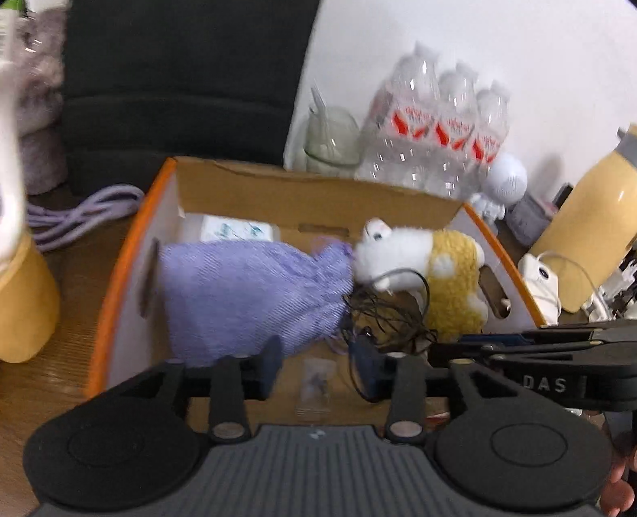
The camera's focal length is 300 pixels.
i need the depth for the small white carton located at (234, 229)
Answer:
234 millimeters
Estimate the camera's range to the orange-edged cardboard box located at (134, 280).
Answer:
160 millimeters
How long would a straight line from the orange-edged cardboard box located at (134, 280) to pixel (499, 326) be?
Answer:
315 millimeters
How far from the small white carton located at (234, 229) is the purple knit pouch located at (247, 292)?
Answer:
60 millimeters
